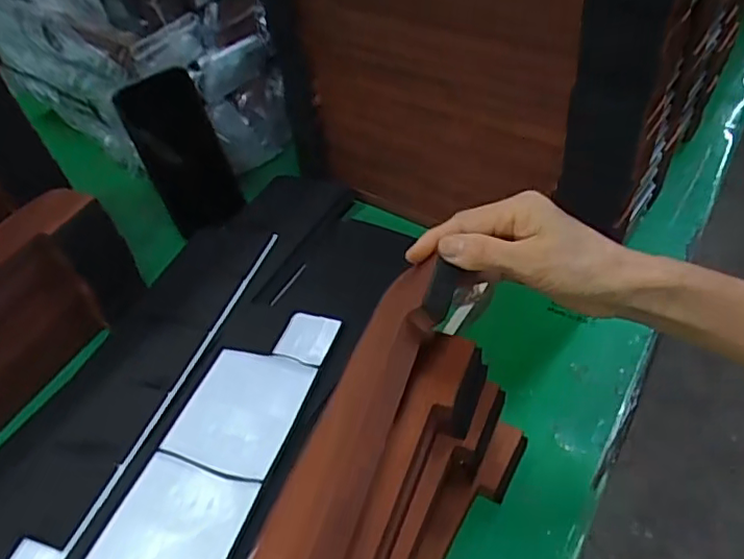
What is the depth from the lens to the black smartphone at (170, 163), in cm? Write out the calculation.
Opposite edges: (148, 76), (214, 225)
Actual size parallel to the image plane ≈ 16.5 cm
Size in pixels = √((214 − 148)² + (225 − 76)²) = 163 px
Focal length ≈ 600 px
Depth = focal length × actual size ÷ size in pixels = 600 × 16.5 ÷ 163 = 60.7 cm
